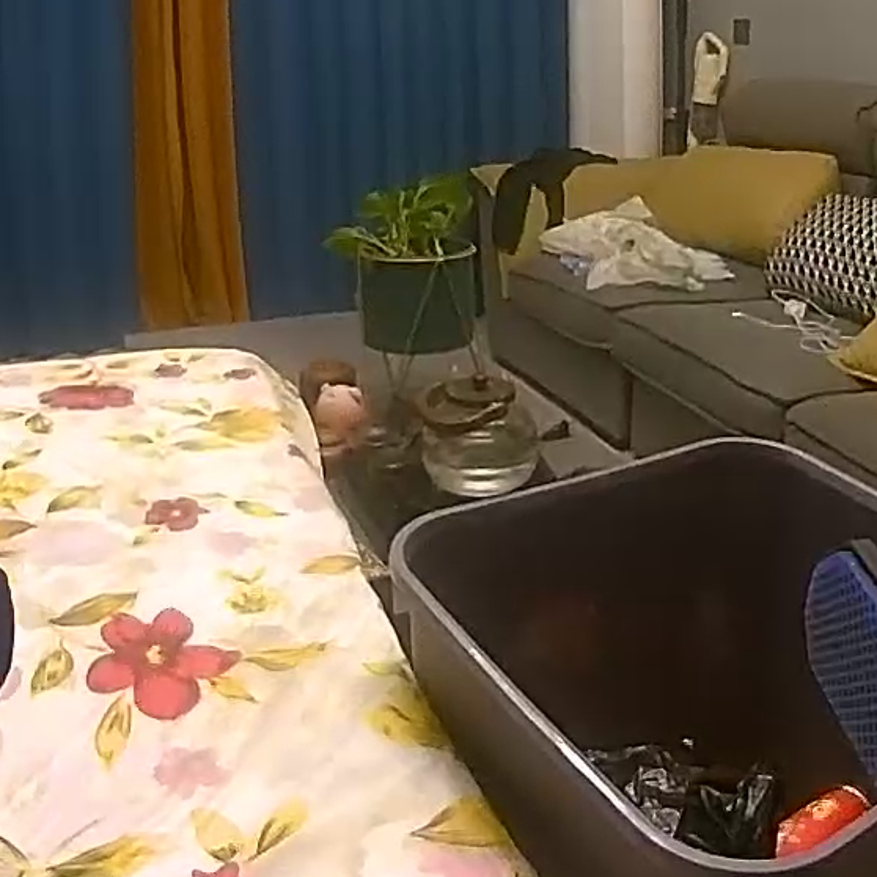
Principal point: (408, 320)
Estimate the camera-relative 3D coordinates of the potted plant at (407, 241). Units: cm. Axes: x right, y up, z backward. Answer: (0.3, 8.7, -156.7)
